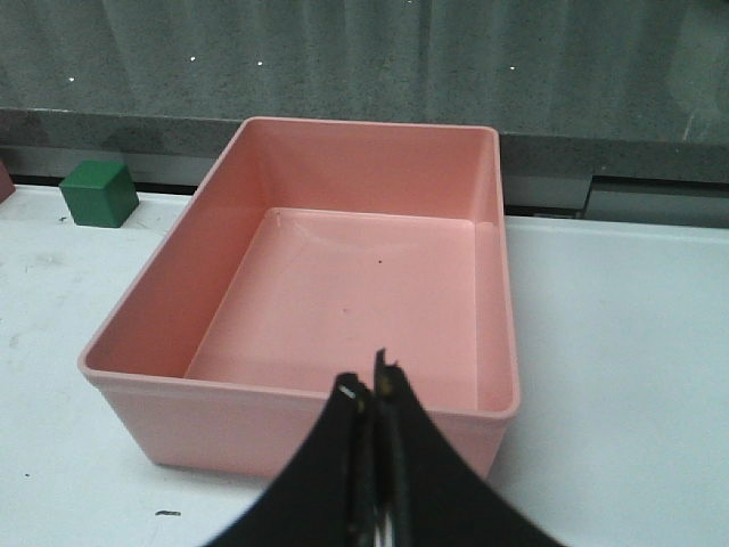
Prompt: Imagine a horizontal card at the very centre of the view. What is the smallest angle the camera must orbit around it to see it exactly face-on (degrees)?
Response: 49 deg

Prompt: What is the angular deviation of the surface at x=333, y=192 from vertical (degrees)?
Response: 1 deg

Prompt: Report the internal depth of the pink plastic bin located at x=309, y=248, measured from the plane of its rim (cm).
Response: 10.0 cm

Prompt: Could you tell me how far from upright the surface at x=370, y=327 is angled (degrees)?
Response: 89 deg

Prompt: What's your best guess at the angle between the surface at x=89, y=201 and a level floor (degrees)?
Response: 89 deg

